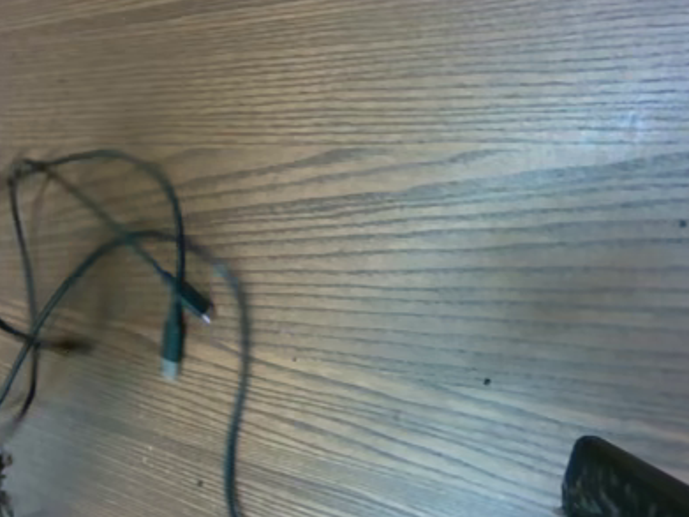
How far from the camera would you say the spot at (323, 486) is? 332 mm
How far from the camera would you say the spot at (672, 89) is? 254 mm
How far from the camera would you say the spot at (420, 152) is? 297 mm
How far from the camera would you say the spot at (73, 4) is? 385 mm
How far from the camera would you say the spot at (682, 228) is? 256 mm
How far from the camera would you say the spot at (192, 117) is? 351 mm
